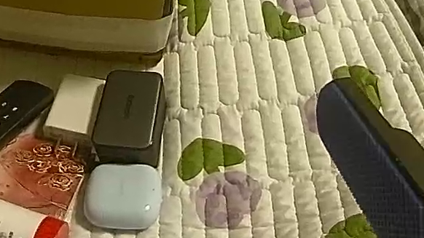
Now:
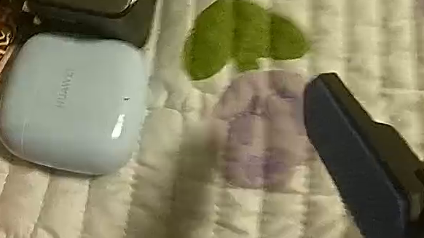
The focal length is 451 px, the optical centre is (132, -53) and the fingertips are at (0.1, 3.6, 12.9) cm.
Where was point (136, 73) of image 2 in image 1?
[155, 179]
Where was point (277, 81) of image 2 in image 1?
[229, 176]
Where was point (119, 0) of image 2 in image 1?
[145, 142]
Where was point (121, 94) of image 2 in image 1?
[149, 189]
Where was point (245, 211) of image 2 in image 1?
out of view
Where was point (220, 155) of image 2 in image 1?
[202, 214]
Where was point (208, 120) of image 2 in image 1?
[194, 199]
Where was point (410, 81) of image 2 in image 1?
[306, 166]
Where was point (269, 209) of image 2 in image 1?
[232, 237]
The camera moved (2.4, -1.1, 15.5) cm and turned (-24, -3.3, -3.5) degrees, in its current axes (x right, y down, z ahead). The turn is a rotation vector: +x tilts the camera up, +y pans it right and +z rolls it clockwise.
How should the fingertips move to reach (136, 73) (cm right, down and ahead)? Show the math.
Same point in image 1: (155, 179)
Lens distortion: too large to triangulate
Depth by eye ≈ 14.4 cm
Right of the camera ≈ 0.1 cm
Down from the camera ≈ 4.2 cm
From the fingertips = (right, down, depth) − fingertips = (0.1, 4.2, 14.4) − (0.1, 3.6, 12.9) = (0.0, 0.6, 1.5) cm
Between the fingers? maybe
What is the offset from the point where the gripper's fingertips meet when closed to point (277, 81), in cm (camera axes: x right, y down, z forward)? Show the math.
Same point in image 1: (229, 176)
Lens distortion: too large to triangulate
Depth by eye ≈ 14.8 cm
Right of the camera ≈ 5.1 cm
Down from the camera ≈ 4.7 cm
From the fingertips = (right, down, depth) − fingertips = (5.1, 4.7, 14.8) − (0.1, 3.6, 12.9) = (5.0, 1.1, 1.9) cm
Between the fingers? no
